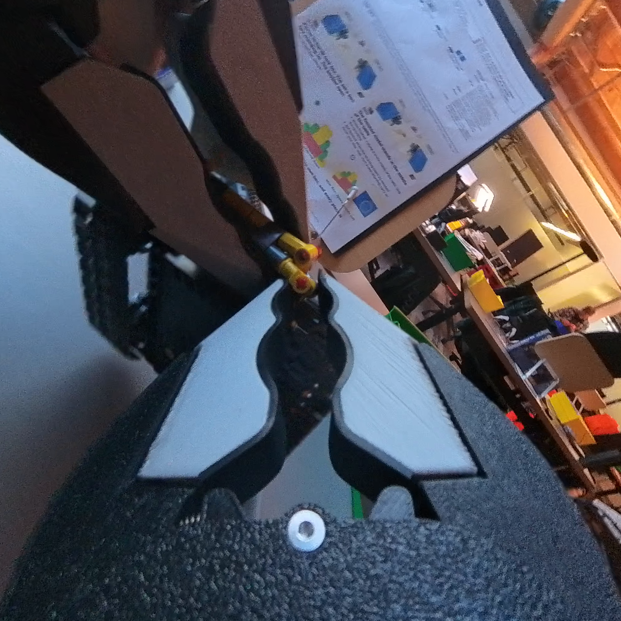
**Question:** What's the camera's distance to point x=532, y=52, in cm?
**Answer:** 486.9 centimetres

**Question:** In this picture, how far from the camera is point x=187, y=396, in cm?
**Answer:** 7.9 centimetres

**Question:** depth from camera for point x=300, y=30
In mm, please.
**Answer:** 455 millimetres

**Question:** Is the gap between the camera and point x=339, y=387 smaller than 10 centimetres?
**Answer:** Yep

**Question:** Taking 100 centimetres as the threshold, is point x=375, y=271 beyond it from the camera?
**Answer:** Yep

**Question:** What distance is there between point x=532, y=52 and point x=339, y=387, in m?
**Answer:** 6.822 metres

